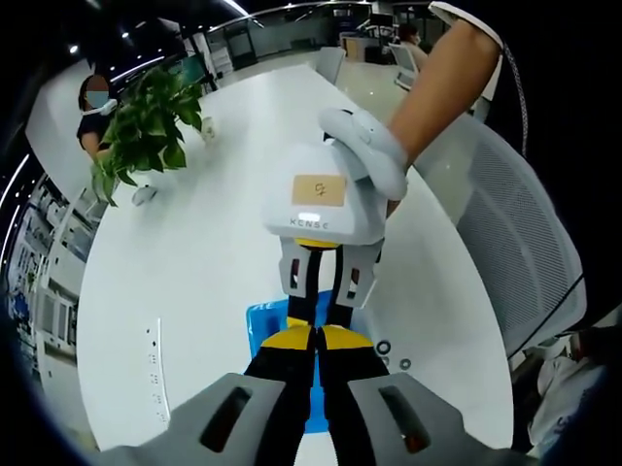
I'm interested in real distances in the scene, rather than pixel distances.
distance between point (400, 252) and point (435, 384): 21.0 centimeters
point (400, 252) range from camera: 29.7 centimeters
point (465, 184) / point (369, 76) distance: 387.8 centimeters
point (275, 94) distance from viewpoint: 77.2 centimeters
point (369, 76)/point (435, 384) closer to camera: point (435, 384)
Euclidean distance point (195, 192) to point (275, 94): 63.1 centimeters
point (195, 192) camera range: 45.8 centimeters
